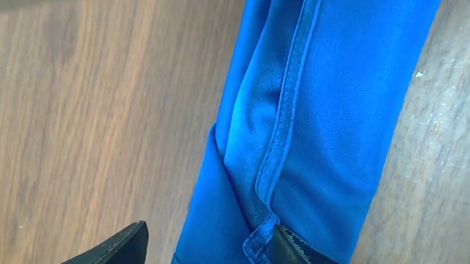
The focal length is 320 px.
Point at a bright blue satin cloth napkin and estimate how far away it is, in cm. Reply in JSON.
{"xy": [326, 53], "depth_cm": 13.8}
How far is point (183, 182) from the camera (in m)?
0.183
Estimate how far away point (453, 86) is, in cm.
13.8
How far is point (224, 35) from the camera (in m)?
0.171
